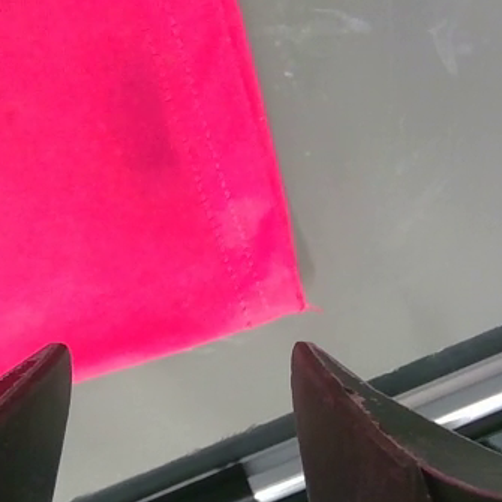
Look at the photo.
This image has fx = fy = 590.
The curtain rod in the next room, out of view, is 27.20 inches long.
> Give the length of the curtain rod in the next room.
27.20 inches
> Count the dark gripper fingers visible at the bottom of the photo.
Two fingers
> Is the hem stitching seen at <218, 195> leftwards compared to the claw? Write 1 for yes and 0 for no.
0
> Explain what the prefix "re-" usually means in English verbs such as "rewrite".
It usually means doing something again.
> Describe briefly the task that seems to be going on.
Handling or folding a pink cloth
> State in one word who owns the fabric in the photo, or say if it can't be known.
Unknown
